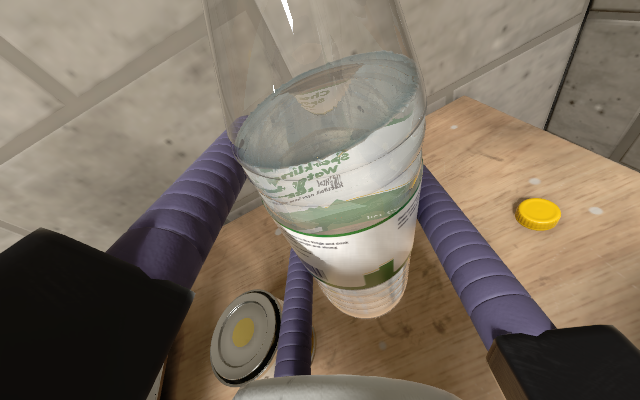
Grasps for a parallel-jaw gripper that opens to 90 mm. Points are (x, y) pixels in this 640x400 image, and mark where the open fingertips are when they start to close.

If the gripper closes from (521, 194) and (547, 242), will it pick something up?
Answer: Yes

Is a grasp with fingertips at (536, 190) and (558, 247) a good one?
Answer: Yes

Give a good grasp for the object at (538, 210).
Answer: [[502, 206], [574, 227]]

